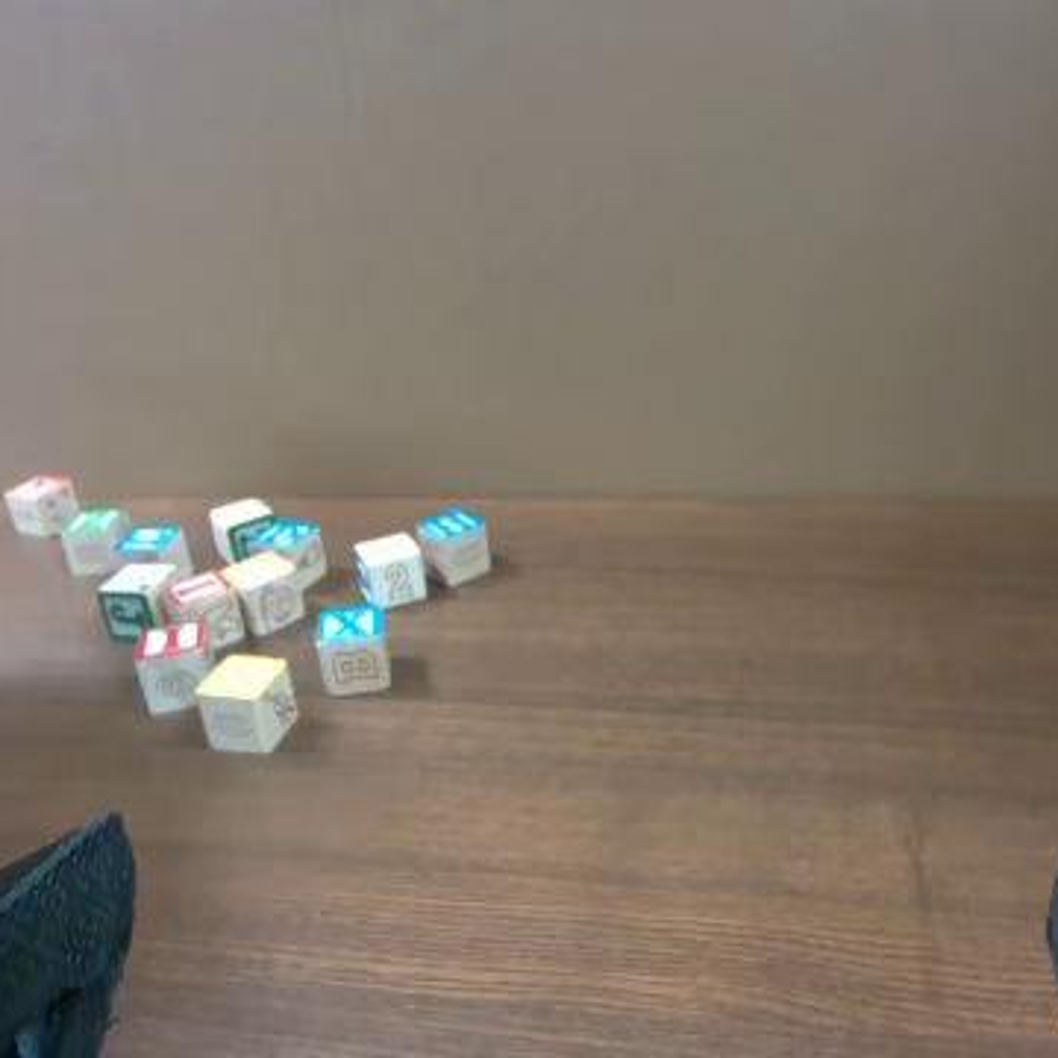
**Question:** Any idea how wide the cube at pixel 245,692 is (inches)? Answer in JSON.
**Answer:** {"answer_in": 1.6}

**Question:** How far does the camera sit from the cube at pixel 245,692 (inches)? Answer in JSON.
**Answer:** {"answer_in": 15.8}

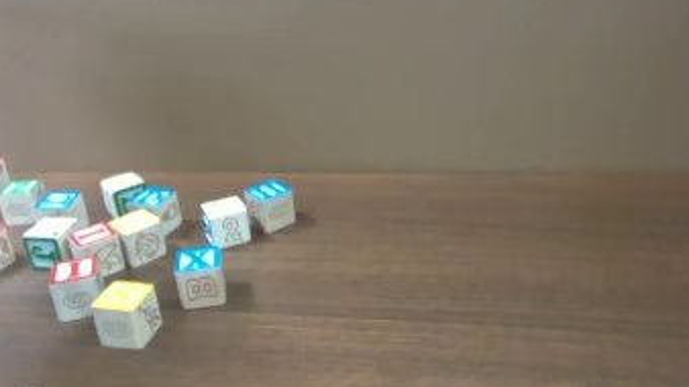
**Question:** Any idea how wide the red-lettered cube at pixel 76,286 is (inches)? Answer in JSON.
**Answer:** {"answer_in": 1.3}

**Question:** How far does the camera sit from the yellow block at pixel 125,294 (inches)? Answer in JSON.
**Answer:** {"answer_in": 16.1}

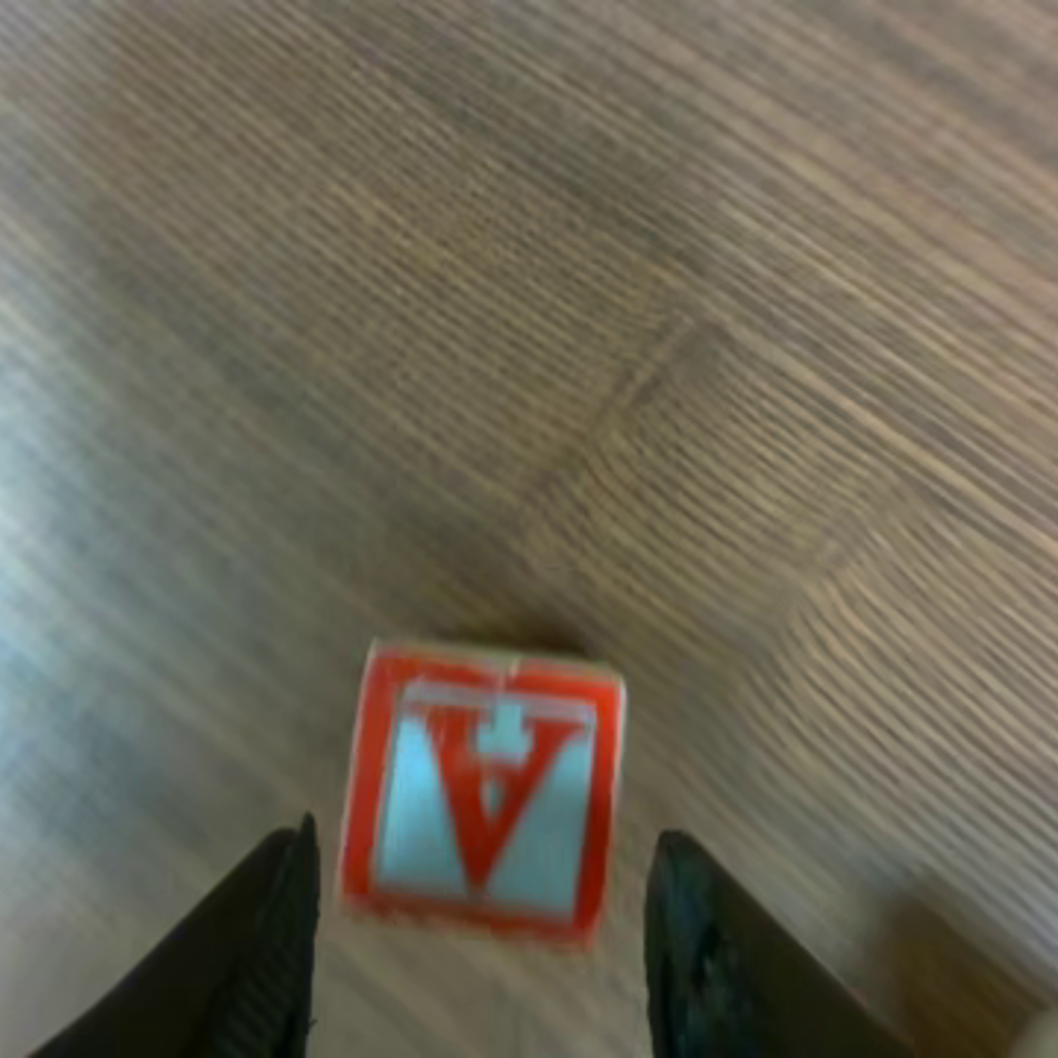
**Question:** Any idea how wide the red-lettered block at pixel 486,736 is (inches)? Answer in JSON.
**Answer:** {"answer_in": 1.2}

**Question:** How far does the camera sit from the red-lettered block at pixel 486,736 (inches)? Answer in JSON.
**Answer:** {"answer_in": 4.2}

